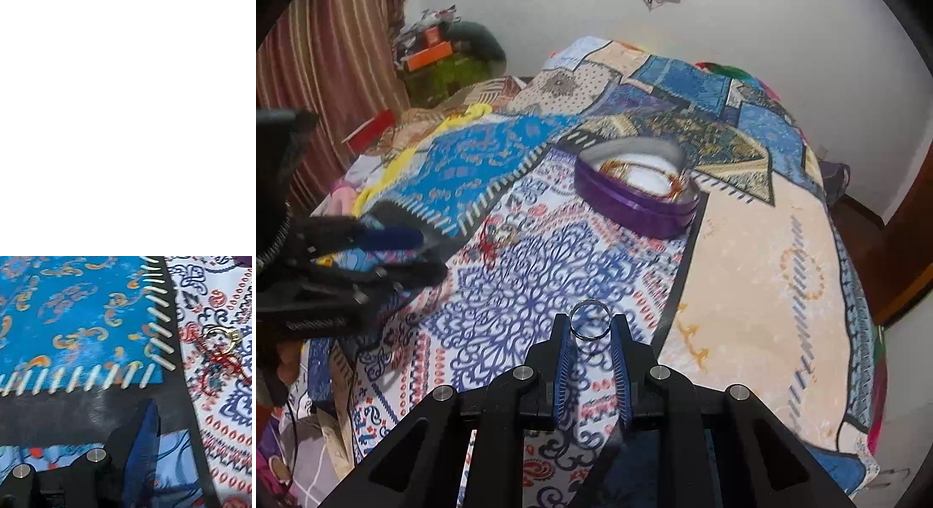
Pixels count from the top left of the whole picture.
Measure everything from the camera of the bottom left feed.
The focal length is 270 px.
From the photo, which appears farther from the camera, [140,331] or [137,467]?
[140,331]

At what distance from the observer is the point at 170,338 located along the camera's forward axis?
155mm

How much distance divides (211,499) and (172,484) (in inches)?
0.80

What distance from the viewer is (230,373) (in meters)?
0.146

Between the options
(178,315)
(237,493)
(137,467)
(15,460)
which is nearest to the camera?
(137,467)

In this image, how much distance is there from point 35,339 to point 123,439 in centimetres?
9.0

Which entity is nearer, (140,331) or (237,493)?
(237,493)

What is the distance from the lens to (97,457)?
84 millimetres

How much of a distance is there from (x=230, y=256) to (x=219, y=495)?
17.6 centimetres

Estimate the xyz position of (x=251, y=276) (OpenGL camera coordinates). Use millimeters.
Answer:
(90, 77, -166)

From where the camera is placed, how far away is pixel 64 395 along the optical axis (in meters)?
0.141

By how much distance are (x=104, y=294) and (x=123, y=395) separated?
2.68 inches

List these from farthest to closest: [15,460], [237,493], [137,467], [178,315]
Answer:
[178,315] > [15,460] > [237,493] > [137,467]

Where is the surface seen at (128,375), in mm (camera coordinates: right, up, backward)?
(1, 3, -144)

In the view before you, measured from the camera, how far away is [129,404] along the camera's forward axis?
0.461ft

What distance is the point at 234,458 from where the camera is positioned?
0.400ft

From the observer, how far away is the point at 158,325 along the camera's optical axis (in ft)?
0.509

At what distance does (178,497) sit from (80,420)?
6.2 centimetres

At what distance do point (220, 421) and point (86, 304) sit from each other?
4.16 inches

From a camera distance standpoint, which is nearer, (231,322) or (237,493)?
(237,493)

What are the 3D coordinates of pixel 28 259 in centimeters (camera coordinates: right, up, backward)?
(-9.2, 9.8, -20.3)

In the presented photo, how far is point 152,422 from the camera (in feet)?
0.367

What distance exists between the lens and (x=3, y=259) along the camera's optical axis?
0.697 ft
